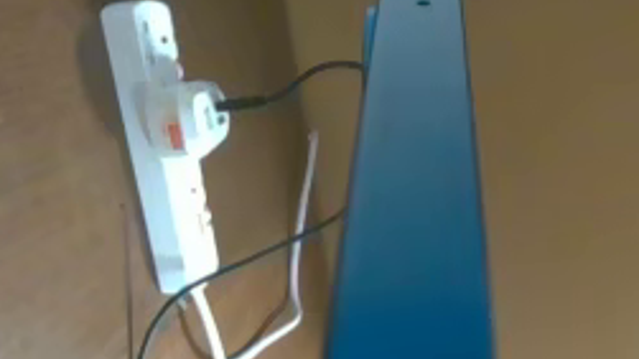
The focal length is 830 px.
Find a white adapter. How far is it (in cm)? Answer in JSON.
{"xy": [171, 118], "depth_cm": 54.8}
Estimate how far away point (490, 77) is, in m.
0.922
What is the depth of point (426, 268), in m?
0.070
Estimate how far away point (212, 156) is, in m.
0.709
